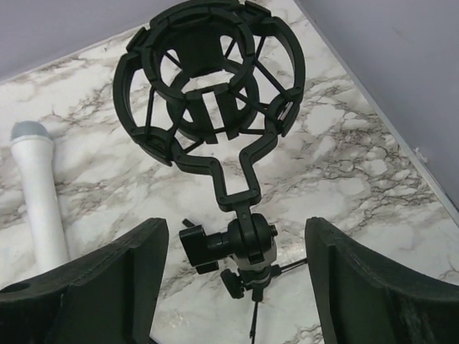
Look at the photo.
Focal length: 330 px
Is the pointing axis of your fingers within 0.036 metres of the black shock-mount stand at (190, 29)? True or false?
false
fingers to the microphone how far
about 0.375 metres
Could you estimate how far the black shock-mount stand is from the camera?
about 0.167 metres
